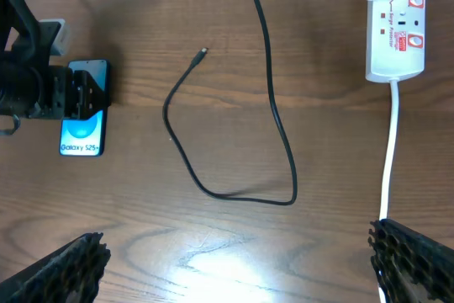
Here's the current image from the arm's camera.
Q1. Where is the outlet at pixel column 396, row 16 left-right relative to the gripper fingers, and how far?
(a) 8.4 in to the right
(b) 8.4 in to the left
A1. a

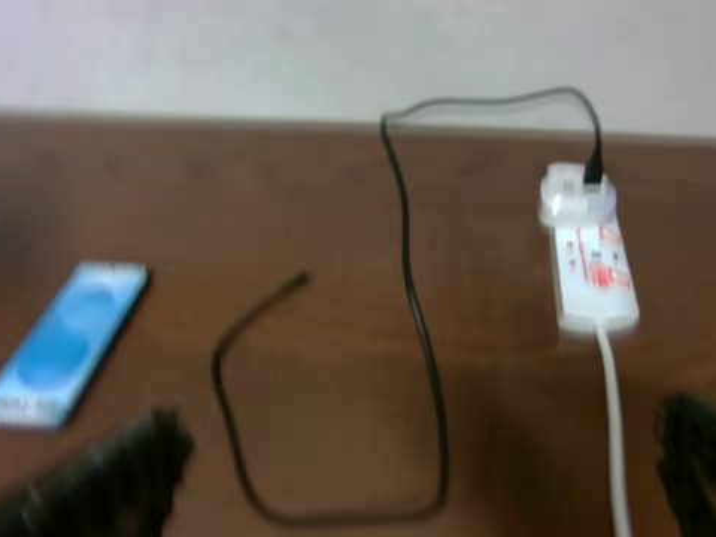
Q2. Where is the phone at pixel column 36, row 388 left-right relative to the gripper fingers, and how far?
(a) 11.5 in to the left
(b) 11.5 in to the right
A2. a

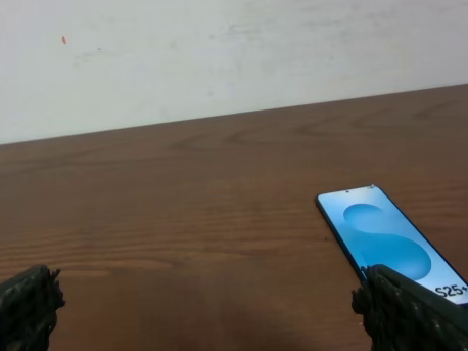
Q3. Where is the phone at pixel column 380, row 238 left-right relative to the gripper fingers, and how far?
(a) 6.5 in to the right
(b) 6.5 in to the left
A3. a

